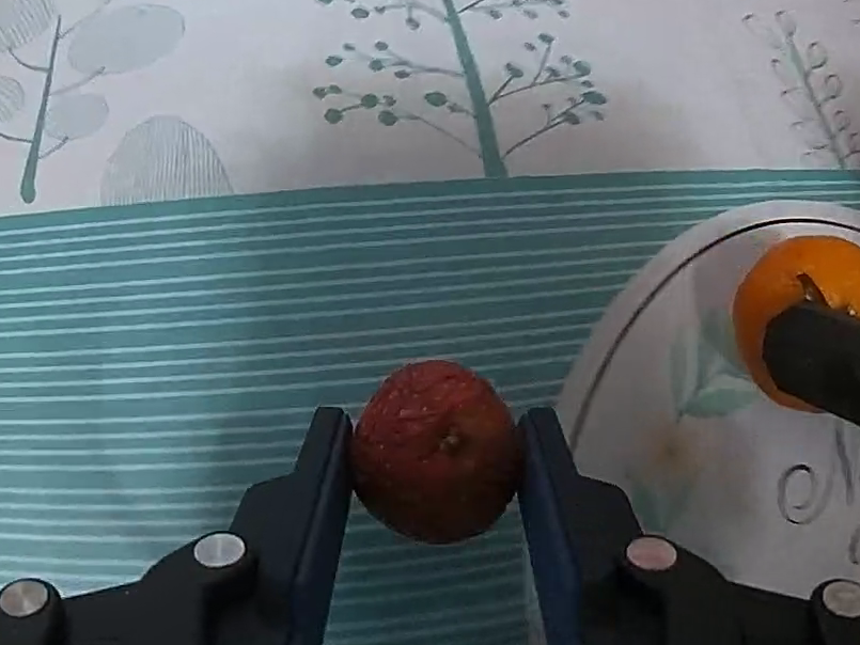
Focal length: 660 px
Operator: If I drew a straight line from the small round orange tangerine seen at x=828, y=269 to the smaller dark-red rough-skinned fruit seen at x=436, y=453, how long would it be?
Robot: 3.4 inches
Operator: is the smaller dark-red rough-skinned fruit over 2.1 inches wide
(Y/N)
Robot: N
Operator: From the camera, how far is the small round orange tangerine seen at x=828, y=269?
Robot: 4.6 inches
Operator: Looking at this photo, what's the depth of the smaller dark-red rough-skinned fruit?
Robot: 4.1 inches
